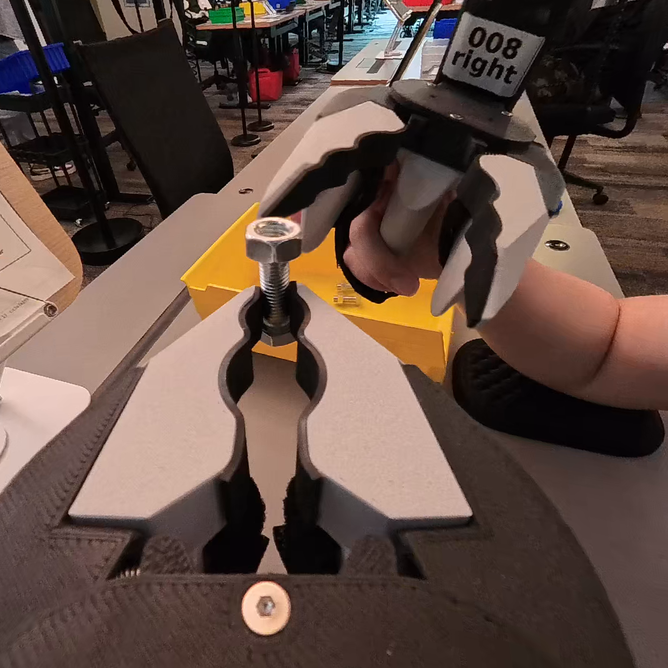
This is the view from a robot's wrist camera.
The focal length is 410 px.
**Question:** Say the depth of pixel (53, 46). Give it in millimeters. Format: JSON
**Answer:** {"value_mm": 1732}

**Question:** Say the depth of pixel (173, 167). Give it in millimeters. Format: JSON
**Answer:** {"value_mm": 970}

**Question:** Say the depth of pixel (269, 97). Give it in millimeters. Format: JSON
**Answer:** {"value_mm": 4262}

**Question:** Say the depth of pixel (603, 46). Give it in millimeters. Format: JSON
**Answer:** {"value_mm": 1647}

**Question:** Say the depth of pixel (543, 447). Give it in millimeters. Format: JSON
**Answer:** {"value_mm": 424}

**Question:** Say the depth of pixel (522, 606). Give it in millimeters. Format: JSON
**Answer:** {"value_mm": 59}

